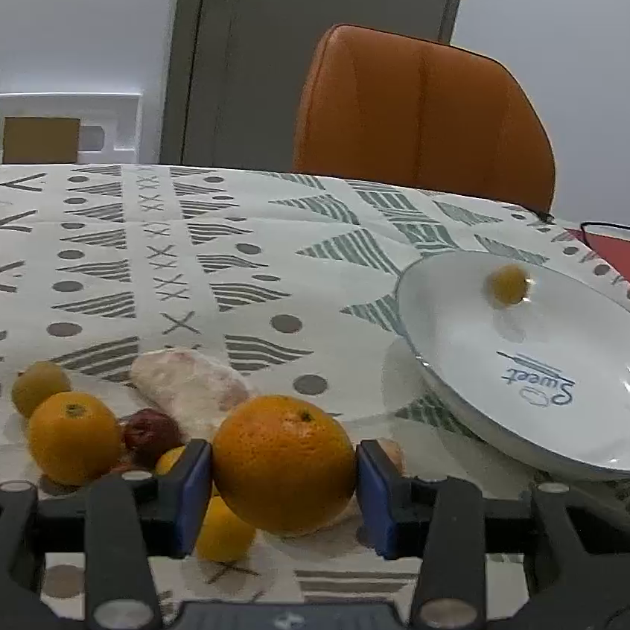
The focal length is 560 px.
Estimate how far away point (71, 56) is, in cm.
143.1
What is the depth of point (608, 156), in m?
1.053
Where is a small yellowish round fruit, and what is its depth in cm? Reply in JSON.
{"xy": [41, 380], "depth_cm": 22.6}
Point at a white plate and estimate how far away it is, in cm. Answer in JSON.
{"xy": [558, 376], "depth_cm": 32.4}
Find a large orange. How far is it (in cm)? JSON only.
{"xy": [281, 456], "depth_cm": 13.5}
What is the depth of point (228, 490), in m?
0.139
